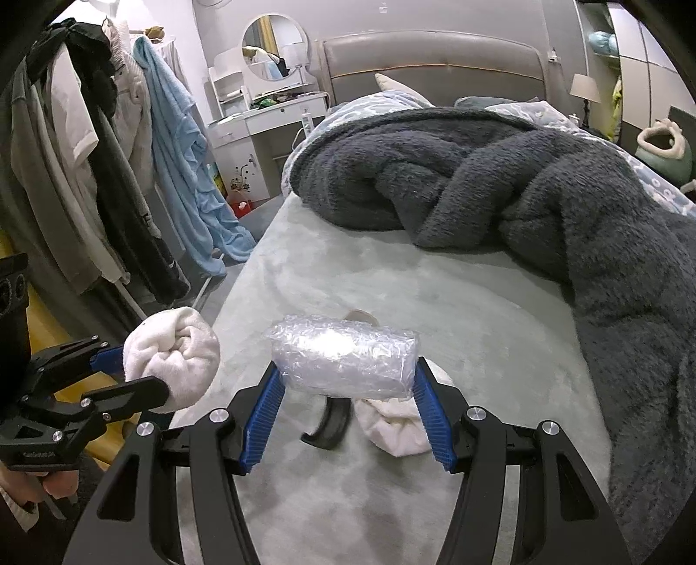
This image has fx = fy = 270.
How far off is the dark grey fleece blanket at column 500, row 174 from the rack at column 131, row 300? -> 104.5 cm
Depth estimate for pixel column 531, row 200, please. -> 20.1 cm
what depth is the rack at column 131, row 300 at -> 71.0 cm
Need depth of the dark grey fleece blanket at column 500, row 174 from the camera. -> 22.4 cm
How much distance separates the camera from pixel column 216, row 106? -> 130.9 cm
how much further back is pixel column 209, row 132 compared to pixel column 194, row 128 -> 49.3 cm
Please tell me the depth of pixel column 379, row 103 as seen from the camera. -> 81.0 cm
camera to pixel column 407, row 488 longer than camera to pixel column 553, row 186? -> nope
